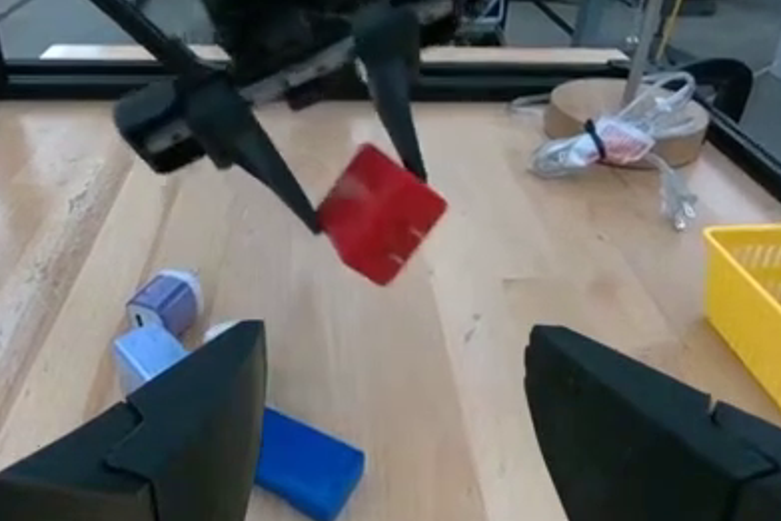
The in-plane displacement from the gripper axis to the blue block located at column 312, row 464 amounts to 1.9 centimeters to the left and 14.6 centimeters down.
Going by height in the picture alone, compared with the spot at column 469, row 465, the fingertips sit higher.
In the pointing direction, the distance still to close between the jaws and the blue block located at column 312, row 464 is 14.3 centimeters.
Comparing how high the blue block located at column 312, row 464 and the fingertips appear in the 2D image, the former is lower.
